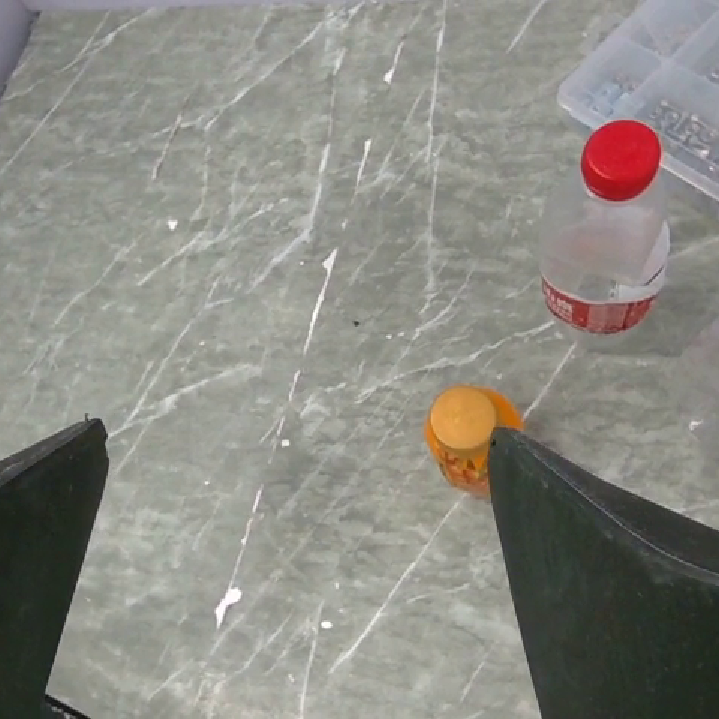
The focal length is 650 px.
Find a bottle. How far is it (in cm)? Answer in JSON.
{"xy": [604, 225], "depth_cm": 32.3}
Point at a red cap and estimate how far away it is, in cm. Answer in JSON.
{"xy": [622, 153], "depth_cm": 28.0}
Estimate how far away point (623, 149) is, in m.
0.28
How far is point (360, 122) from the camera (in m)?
0.61
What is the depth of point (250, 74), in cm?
67.7
